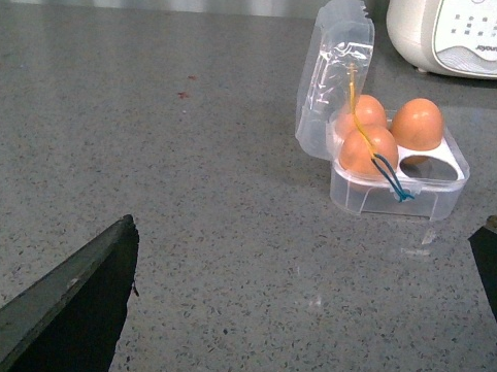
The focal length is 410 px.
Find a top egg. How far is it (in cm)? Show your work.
Position in the image: (417, 127)
Endpoints: (414, 150), (421, 98)
Size in the image = sqrt((421 - 414)^2 + (150 - 98)^2) = 52 px
True size ≈ 4.4 cm
Distance = focal length * true size / size in the image = 410 * 4.4 / 52 = 34.7 cm
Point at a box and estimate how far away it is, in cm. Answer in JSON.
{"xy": [343, 32], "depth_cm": 25.4}
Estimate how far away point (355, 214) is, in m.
0.306
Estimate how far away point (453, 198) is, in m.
0.296
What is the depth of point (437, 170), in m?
0.315
